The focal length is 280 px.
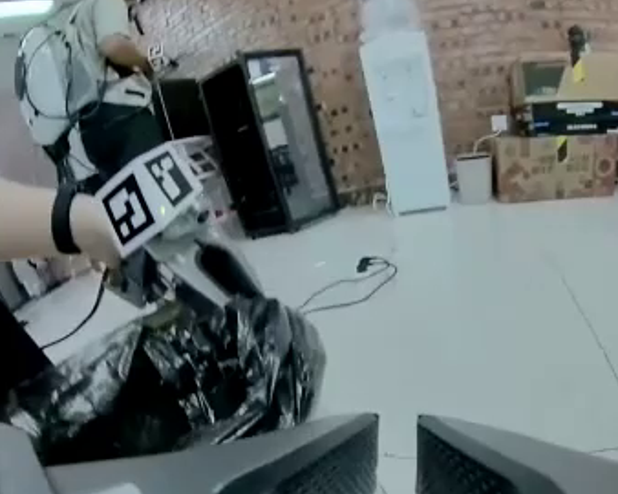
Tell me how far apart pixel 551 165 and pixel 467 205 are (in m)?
0.47

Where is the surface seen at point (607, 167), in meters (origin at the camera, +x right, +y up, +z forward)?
(1.337, 0.442, 0.789)

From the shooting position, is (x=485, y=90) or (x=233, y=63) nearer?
(x=485, y=90)

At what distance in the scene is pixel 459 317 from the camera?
54.8cm

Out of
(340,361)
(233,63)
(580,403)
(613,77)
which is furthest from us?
(233,63)

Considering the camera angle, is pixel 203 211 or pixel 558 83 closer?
pixel 203 211

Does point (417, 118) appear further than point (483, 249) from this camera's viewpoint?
Yes

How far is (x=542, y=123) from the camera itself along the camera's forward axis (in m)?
0.92

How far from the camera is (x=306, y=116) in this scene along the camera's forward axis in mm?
1702

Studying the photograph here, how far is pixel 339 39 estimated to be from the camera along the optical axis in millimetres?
1540

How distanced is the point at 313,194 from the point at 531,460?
181.5cm

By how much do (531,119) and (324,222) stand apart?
4.220 ft

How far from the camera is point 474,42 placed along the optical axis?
1204 millimetres

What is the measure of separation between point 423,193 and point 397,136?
0.31 metres

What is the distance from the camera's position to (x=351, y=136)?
5.812 ft

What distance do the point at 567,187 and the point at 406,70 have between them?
947mm

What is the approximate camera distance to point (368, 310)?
71.3 centimetres

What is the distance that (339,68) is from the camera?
162.1cm

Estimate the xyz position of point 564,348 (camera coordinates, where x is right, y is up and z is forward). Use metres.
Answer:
(0.458, -0.183, 0.340)

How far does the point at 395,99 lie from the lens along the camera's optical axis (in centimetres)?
118.4

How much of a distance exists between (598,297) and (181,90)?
253.2 centimetres

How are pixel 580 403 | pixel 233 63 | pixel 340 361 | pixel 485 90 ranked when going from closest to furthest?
pixel 580 403
pixel 340 361
pixel 485 90
pixel 233 63

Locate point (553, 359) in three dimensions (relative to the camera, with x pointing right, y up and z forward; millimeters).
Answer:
(422, -198, 334)
